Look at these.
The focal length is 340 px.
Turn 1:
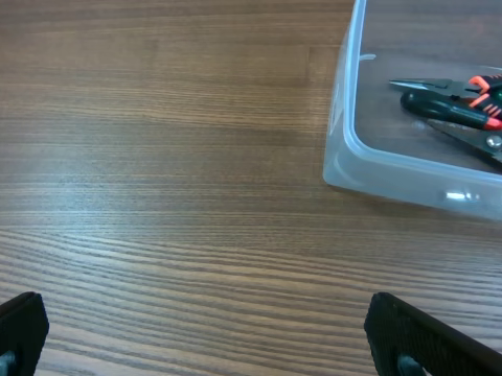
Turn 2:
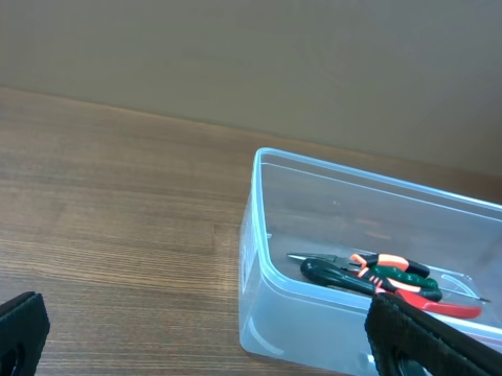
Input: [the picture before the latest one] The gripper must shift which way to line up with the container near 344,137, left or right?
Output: right
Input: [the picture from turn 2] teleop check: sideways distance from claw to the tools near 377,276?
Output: right: 178 mm
